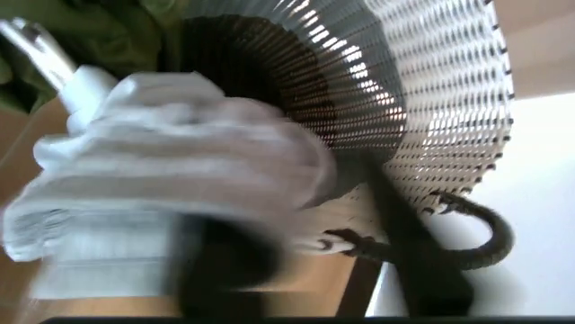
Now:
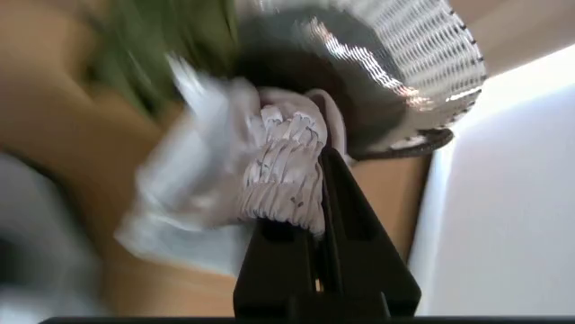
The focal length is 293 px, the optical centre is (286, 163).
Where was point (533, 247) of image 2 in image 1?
[505, 303]
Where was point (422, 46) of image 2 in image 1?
[440, 59]
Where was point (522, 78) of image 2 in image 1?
[519, 110]
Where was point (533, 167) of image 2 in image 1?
[518, 213]
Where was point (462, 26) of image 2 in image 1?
[499, 45]
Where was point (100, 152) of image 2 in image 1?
out of view
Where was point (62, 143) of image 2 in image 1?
out of view
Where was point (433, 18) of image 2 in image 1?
[465, 26]
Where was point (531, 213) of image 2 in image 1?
[509, 264]
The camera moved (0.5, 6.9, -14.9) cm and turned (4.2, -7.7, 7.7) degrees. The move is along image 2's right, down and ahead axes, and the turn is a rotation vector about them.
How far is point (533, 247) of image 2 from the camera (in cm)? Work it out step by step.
Same point in image 1: (505, 303)
Lens distortion: small
With the camera's turn undone = (505, 303) rotated by (-4.2, 7.7, -7.7) degrees = (607, 312)
Parallax in x = 607 − 533 = 74 px
Pixels from centre = 607 − 286 = 321 px
Depth = (focal length × move right − pixels from centre × move ahead) / parallax = (293 × 0.5 − 321 × (-14.9)) / 74 = (146.5 − (-4782.9)) / 74 = 4929.4 / 74 = 66.6 cm
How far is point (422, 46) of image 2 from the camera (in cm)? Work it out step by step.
Same point in image 1: (440, 59)
Lens distortion: small
With the camera's turn undone = (440, 59) rotated by (-4.2, 7.7, -7.7) degrees = (474, 52)
Parallax in x = 474 − 422 = 52 px
Pixels from centre = 474 − 286 = 188 px
Depth = (focal length × move right − pixels from centre × move ahead) / parallax = (293 × 0.5 − 188 × (-14.9)) / 52 = (146.5 − (-2801.2)) / 52 = 2947.7 / 52 = 56.7 cm
